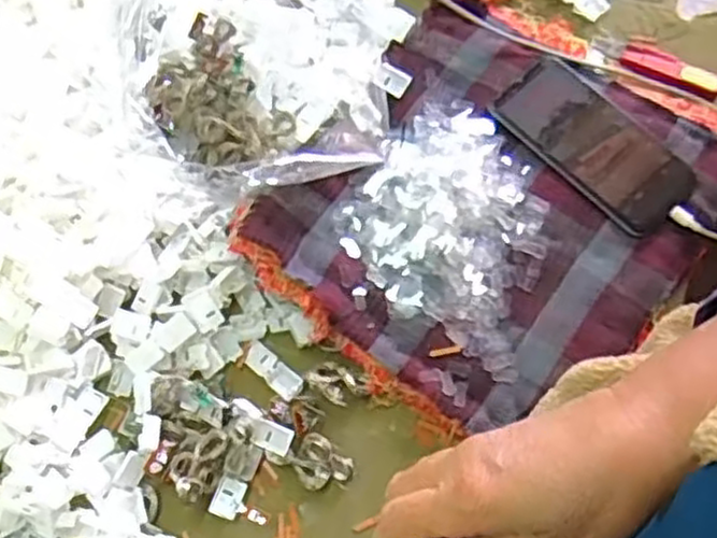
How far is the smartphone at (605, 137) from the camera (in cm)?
63.1
